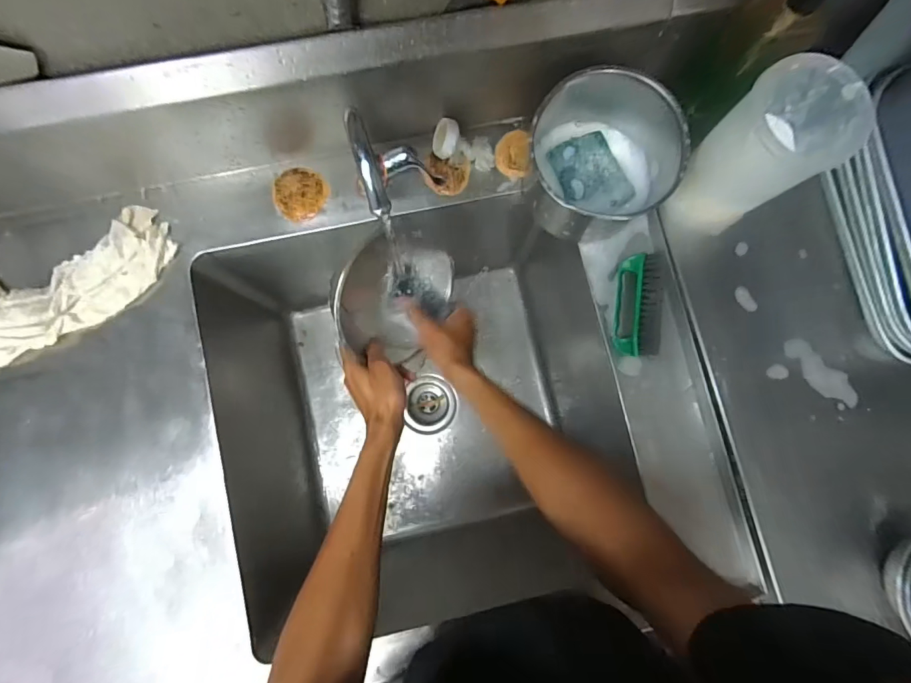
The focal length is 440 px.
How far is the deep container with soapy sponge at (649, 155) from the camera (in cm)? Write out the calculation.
Edge pixels: (582, 70), (582, 233)
True size parallel to the image plane ≈ 19.8 cm
Size in the image = 233 − 70 = 163 px
Distance = focal length × true size / size in the image = 440 × 19.8 / 163 = 53.4 cm
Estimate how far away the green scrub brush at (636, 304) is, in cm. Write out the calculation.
Edge pixels: (639, 253), (635, 357)
True size parallel to the image plane ≈ 13.2 cm
Size in the image = √((639 − 635)² + (357 − 253)²) = 104 px
Distance = focal length × true size / size in the image = 440 × 13.2 / 104 = 55.8 cm
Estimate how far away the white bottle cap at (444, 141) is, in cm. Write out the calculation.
Edge pixels: (451, 118), (440, 159)
True size parallel to the image plane ≈ 5.5 cm
Size in the image = √((451 − 440)² + (159 − 118)²) = 42 px
Distance = focal length × true size / size in the image = 440 × 5.5 / 42 = 57.6 cm
